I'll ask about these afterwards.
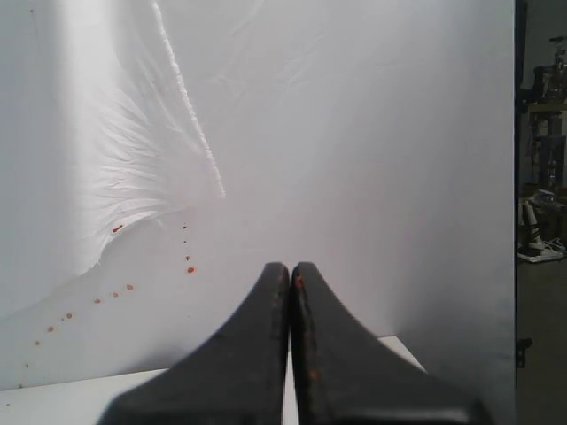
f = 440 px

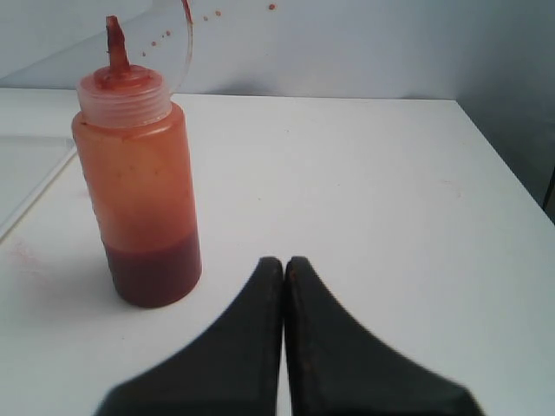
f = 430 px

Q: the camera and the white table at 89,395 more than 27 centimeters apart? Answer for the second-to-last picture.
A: yes
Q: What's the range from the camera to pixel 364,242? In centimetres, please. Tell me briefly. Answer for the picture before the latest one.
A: Its depth is about 62.6 centimeters.
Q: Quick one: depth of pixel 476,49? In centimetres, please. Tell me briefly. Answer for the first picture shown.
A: Estimated at 56.3 centimeters.
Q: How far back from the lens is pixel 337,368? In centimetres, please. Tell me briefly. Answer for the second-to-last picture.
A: 6.6 centimeters, roughly.
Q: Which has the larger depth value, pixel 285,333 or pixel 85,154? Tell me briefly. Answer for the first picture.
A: Pixel 85,154 sits farther back.
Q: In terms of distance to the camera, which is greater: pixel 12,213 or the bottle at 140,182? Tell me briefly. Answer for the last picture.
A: Pixel 12,213 sits farther back.
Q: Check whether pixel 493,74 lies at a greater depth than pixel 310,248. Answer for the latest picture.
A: yes
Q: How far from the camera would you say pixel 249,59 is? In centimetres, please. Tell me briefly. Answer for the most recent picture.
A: Pixel 249,59 sits about 68.4 centimeters away.
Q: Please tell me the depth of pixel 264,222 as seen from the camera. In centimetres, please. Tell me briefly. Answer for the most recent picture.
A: I'd say 42.3 centimeters.
